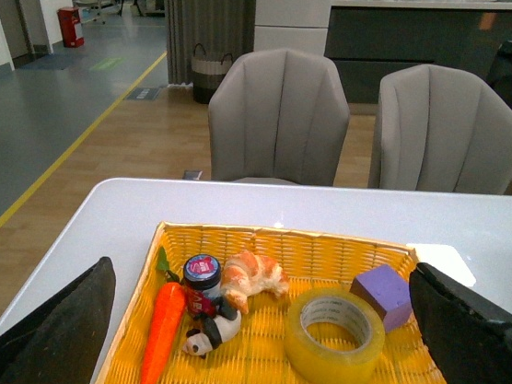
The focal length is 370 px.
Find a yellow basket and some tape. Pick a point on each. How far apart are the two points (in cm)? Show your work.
Yellow basket: at (247, 375), depth ~ 41.9 cm
Tape: at (332, 369), depth ~ 38.6 cm
Gap in the image plane ~ 9.1 cm
Depth gap = 41.9 - 38.6 = 3.3 cm
Distance = sqrt(gap in the image plane**2 + depth gap**2) = sqrt(9.1**2 + 3.3**2) = 9.7 cm
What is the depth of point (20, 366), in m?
0.063
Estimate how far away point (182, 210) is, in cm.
73.6
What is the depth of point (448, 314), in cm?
8.3
